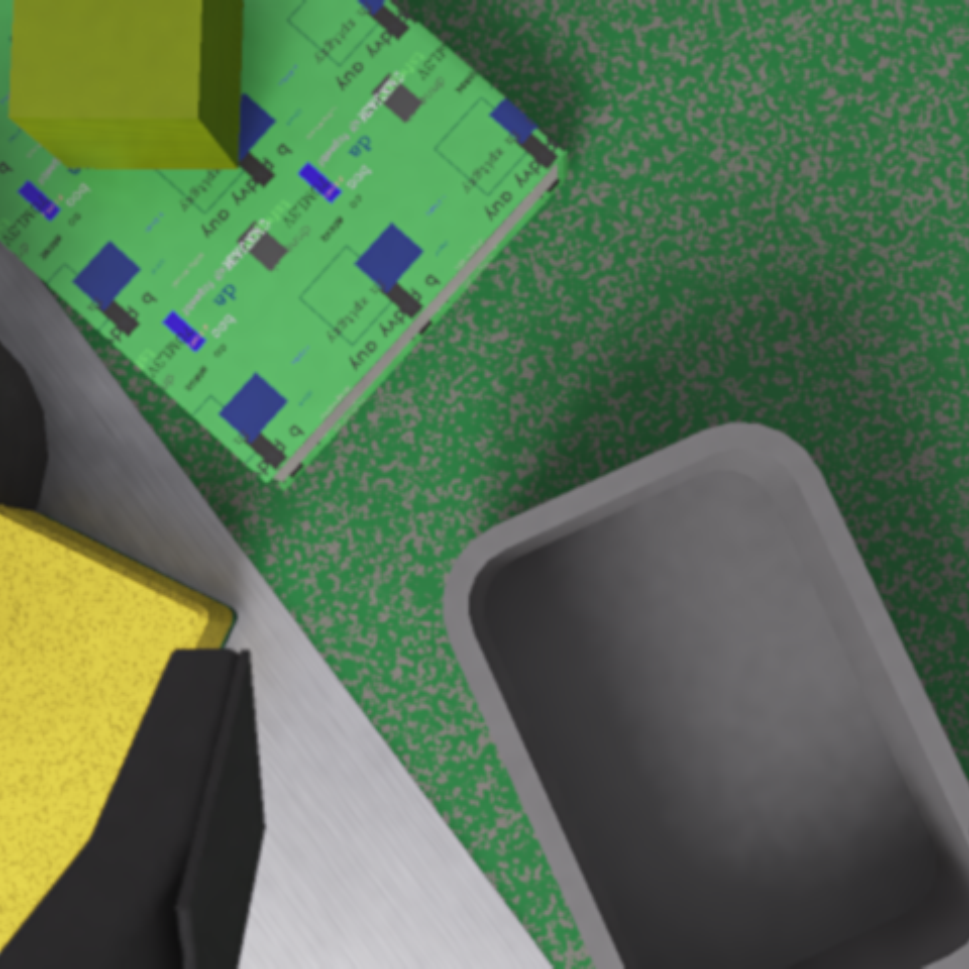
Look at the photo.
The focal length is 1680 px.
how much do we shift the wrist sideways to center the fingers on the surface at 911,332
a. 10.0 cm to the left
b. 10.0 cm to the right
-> b
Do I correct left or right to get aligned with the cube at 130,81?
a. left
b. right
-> a
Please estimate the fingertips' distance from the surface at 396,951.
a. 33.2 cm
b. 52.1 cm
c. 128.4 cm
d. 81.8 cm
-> a
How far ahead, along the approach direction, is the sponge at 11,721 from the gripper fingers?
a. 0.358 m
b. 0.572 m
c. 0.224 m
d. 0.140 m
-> c
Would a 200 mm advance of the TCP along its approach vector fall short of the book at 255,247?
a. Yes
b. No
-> a
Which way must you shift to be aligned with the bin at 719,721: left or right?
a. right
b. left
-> a
